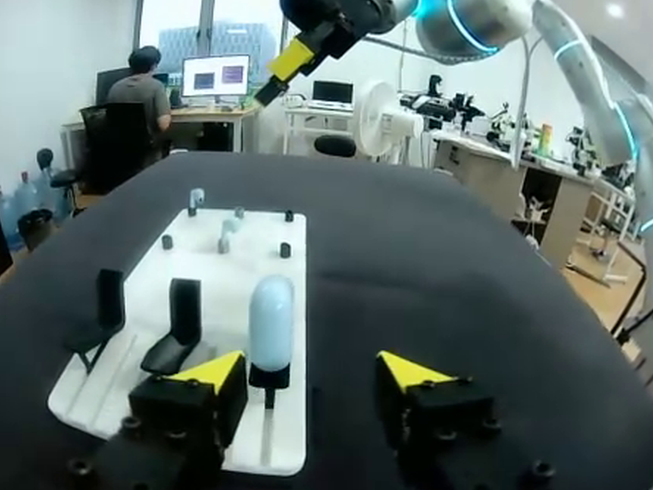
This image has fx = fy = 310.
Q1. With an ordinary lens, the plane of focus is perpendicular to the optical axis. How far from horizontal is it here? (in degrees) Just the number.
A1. 61

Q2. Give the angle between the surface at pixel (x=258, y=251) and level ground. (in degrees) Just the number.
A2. 0

